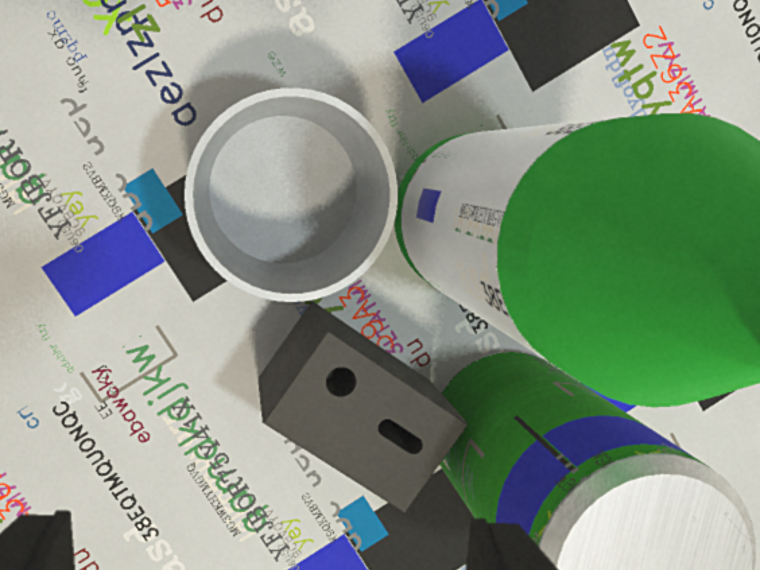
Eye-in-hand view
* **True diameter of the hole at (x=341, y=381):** 1 cm
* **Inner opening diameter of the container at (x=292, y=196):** 7 cm
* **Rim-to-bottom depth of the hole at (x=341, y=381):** 2 cm
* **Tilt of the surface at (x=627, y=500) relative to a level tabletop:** 0°
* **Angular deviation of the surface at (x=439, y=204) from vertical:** 0°
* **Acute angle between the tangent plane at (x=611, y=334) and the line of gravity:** 27°
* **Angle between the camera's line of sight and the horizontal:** 76°
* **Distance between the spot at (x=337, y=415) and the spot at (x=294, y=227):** 8 cm
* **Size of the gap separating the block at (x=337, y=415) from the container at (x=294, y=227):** 1 cm
